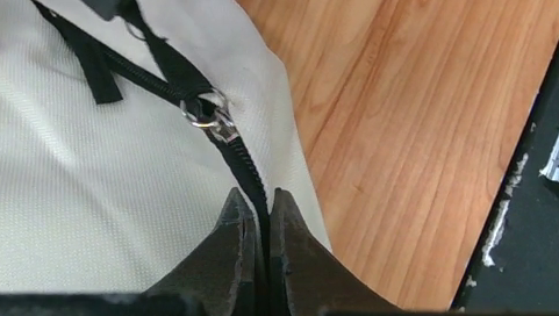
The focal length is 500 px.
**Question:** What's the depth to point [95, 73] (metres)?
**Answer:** Looks like 0.173 metres.

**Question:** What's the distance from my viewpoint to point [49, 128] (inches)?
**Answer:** It's about 6.4 inches away.

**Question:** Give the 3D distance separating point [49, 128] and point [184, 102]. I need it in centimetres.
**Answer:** Looks like 4.5 centimetres.

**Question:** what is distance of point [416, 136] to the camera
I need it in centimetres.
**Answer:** Depth: 19.1 centimetres.

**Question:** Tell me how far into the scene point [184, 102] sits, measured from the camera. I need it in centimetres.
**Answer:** Point [184, 102] sits about 16.7 centimetres away.

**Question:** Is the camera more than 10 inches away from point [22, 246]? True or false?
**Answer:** False.

